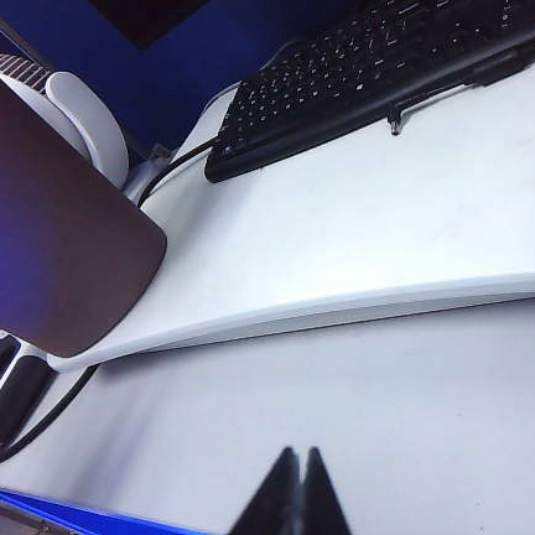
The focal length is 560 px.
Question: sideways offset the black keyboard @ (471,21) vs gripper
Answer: 3.6 in to the right

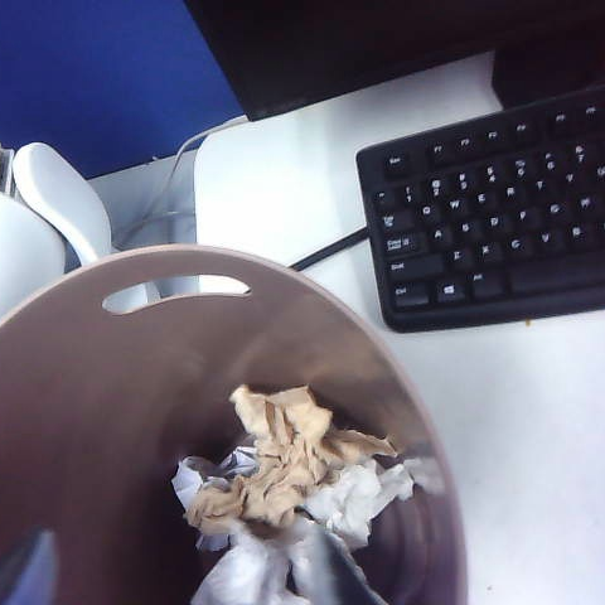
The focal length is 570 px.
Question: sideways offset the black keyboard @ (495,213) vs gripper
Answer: 7.3 in to the right

